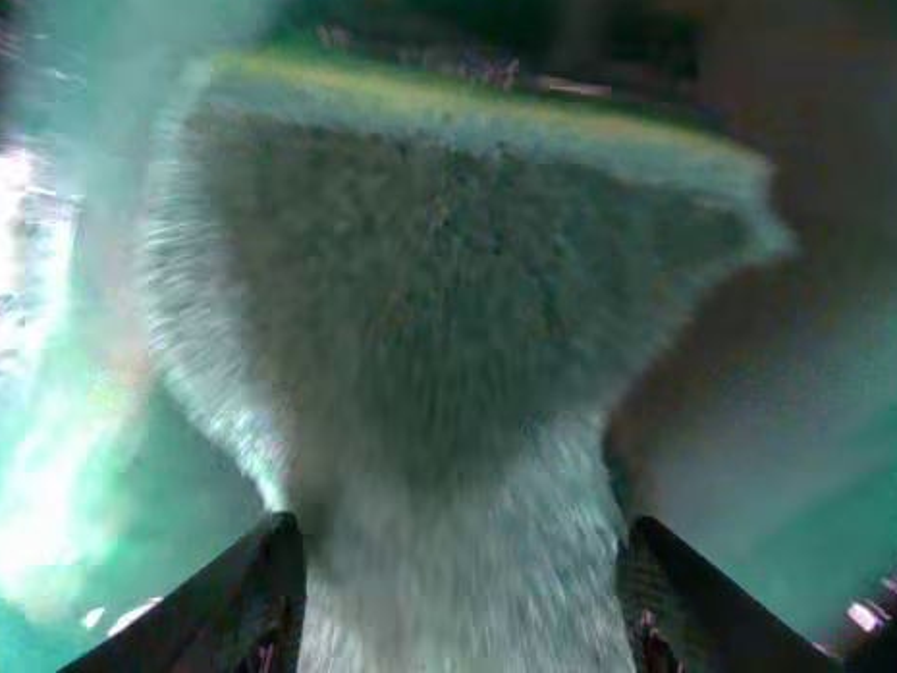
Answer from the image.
Q1. Distance between end-effector fingertips and the green sponge seen at (421, 309) (mm)?
A1. About 37 mm straight-line.

